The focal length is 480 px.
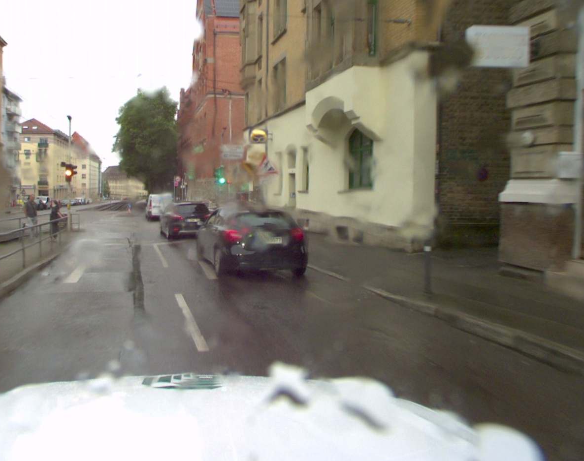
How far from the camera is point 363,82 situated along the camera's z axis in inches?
501

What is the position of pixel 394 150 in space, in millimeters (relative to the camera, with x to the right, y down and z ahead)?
(2340, -1995, 12704)

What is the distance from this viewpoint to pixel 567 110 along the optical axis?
8173 mm

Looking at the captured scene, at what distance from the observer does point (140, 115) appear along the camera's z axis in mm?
68606

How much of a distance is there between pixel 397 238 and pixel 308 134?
7.12 metres

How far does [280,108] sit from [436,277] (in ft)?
47.9

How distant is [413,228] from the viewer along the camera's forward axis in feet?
39.4

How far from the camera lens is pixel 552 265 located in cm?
824

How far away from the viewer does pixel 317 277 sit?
9381 millimetres

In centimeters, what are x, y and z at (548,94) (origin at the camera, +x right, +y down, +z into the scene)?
(364, -204, 815)

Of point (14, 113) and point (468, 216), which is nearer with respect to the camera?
point (468, 216)

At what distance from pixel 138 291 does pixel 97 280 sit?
159 centimetres

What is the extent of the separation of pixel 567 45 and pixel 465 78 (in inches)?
162

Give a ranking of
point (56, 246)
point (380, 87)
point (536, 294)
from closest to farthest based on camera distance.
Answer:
point (536, 294) < point (380, 87) < point (56, 246)

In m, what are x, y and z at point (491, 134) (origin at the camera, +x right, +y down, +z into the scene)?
(4.39, -2.25, 12.41)

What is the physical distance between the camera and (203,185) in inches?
2007

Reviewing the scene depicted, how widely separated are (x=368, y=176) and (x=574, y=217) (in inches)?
267

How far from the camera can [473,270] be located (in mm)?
9630

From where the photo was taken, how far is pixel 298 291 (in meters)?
8.71

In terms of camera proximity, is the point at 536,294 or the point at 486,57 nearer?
the point at 536,294

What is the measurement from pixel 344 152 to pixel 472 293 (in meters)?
8.89

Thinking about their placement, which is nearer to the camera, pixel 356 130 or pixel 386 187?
pixel 386 187

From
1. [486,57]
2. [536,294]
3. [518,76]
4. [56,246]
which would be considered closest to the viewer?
[536,294]
